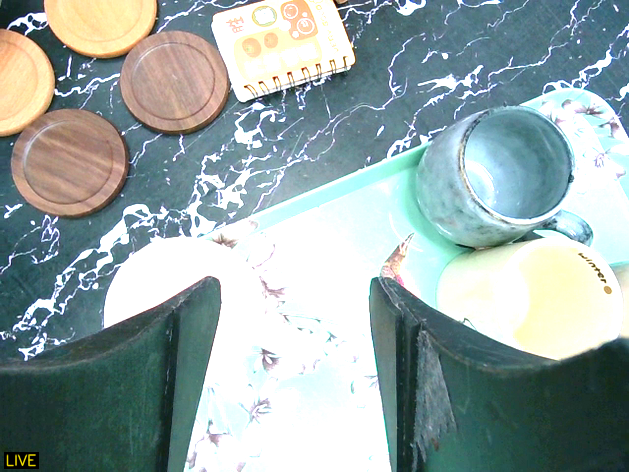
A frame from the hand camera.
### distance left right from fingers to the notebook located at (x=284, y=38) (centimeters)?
Left by 1.4 cm.

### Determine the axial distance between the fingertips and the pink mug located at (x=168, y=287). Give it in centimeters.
6.7 cm.

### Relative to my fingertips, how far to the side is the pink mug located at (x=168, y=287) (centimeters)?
Left by 9.5 cm.

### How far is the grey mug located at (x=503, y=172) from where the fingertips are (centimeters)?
24.0 cm.

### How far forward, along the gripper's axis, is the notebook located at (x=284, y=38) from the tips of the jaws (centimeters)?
25.8 cm.

